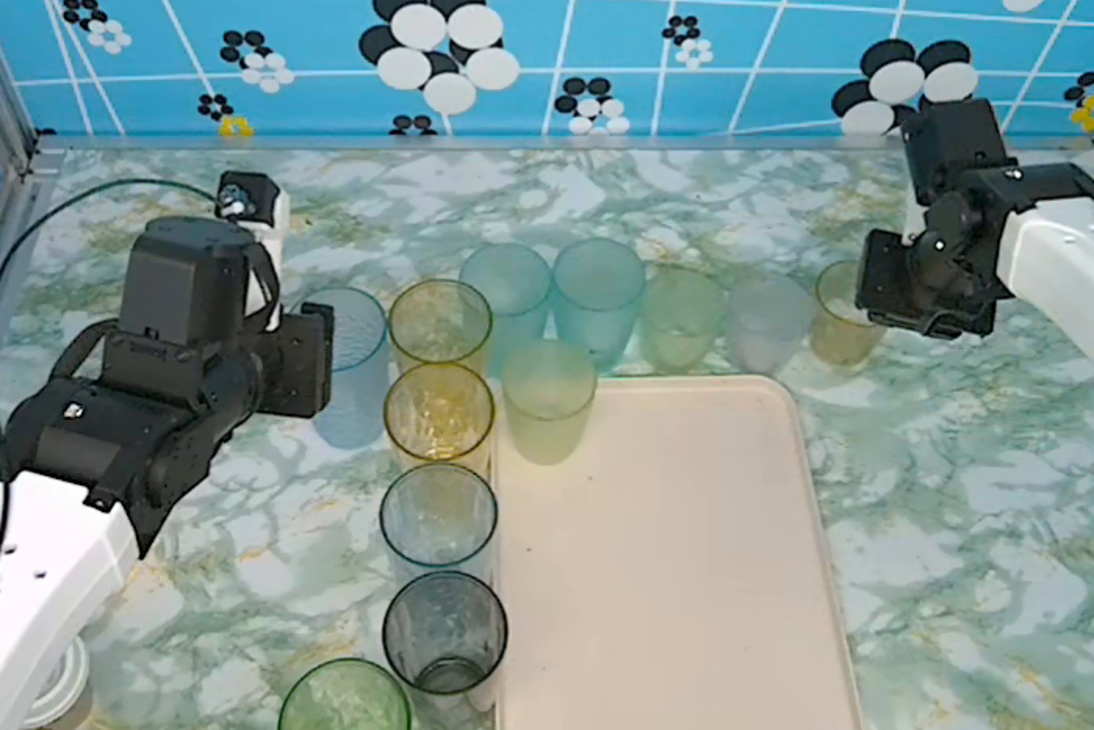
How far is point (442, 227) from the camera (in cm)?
115.7
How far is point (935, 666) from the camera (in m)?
0.879
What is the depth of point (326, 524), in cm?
95.9
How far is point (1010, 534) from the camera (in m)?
0.947
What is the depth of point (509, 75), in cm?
121.6
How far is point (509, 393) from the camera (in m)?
0.929
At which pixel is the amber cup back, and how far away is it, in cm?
(459, 323), 97.4 cm
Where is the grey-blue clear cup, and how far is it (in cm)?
(449, 514), 85.2 cm
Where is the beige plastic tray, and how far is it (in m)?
(686, 666), 0.874 m
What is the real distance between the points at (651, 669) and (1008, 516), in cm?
33.4
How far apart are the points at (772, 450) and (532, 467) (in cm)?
21.0
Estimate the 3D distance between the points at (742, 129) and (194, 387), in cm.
82.3
